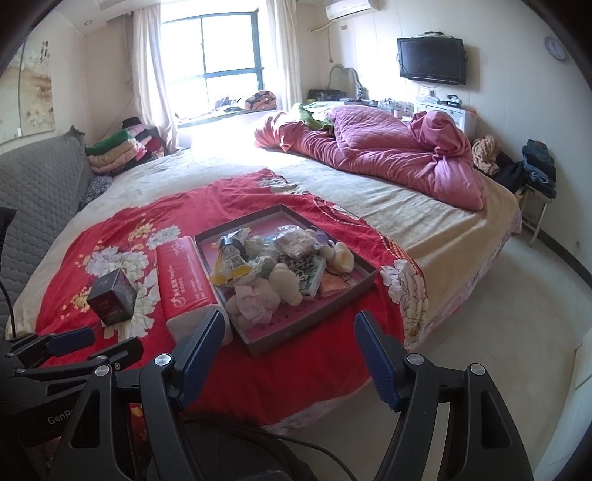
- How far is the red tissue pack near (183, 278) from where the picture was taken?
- 11.2 in.
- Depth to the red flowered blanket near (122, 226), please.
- 23.5 in.
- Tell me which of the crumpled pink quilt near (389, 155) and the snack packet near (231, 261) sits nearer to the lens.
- The snack packet.
